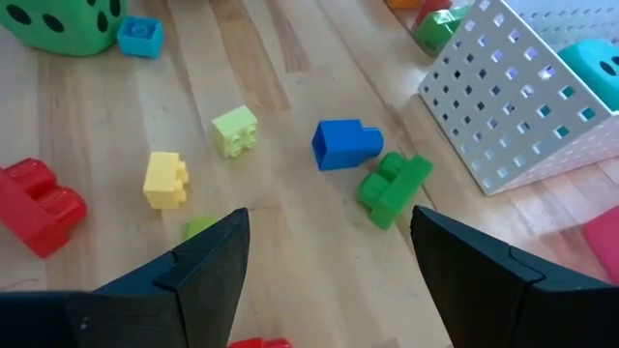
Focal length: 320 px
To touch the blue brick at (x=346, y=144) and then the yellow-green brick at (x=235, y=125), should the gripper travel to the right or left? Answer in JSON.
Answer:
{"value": "left"}
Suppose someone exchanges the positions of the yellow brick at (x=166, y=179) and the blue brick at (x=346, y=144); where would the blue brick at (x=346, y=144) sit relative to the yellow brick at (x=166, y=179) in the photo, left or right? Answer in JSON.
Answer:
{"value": "left"}
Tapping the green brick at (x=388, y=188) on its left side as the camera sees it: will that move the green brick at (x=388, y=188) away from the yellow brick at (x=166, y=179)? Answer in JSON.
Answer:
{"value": "yes"}
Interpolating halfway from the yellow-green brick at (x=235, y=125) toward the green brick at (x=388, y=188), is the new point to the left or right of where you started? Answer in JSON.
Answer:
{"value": "right"}
